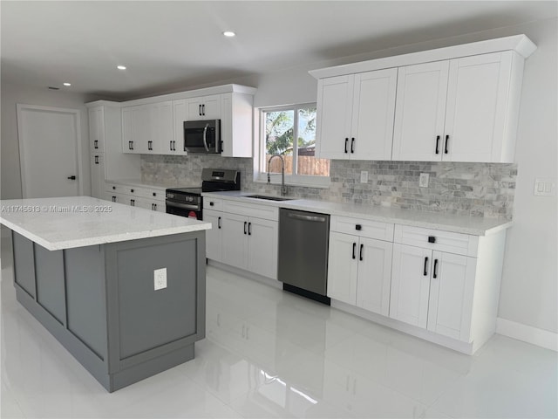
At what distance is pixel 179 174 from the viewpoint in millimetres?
5977

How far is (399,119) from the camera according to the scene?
308cm

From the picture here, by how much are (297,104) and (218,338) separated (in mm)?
2674

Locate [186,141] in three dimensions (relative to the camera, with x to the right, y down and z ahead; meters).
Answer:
(-1.25, -0.91, 5.09)

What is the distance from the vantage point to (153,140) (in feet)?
18.9

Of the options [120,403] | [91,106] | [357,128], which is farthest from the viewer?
[91,106]

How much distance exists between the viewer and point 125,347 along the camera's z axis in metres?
2.20

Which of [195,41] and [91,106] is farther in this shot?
[91,106]

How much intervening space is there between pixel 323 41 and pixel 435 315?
2.42 metres

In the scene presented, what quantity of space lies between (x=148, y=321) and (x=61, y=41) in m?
2.83

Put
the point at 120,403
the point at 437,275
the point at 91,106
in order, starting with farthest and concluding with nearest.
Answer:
the point at 91,106
the point at 437,275
the point at 120,403

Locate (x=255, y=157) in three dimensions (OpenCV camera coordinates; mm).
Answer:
(-302, -654, 4777)

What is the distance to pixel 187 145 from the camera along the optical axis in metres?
5.06

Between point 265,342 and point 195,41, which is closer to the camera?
point 265,342

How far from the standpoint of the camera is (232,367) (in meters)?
2.45

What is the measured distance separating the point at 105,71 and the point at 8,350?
344 centimetres

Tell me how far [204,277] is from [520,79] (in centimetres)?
265

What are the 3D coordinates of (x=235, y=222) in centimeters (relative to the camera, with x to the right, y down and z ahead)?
(-48, 14, 419)

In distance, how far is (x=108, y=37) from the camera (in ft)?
11.0

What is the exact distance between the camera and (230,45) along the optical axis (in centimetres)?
352

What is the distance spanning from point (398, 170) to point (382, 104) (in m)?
0.65

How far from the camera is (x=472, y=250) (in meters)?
2.54
